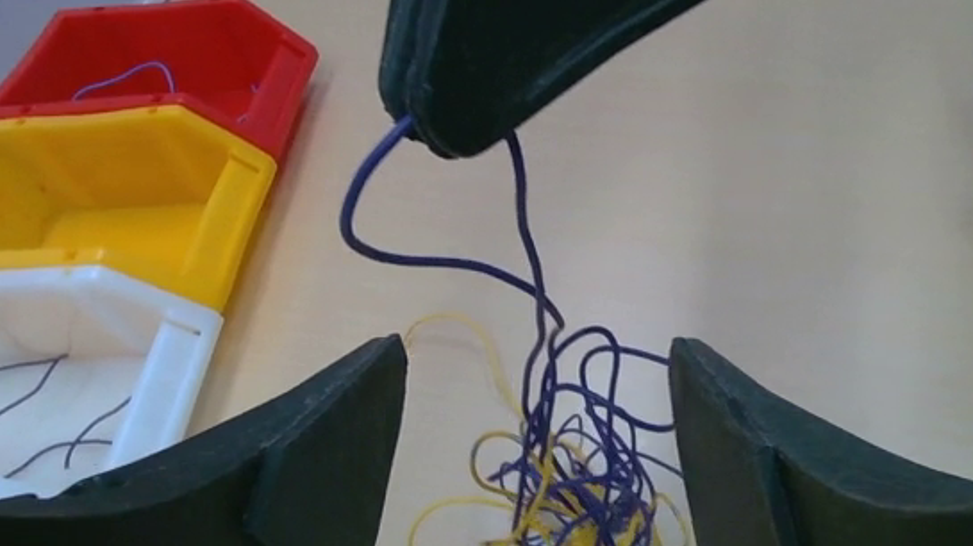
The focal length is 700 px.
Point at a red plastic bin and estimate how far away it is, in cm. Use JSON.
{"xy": [241, 68], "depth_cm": 53.7}
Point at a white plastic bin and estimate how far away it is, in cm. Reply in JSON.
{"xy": [99, 357], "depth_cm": 41.1}
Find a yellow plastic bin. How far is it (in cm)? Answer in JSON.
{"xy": [150, 193], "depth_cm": 47.4}
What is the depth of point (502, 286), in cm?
42.4
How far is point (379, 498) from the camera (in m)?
0.128
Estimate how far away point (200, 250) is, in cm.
40.3
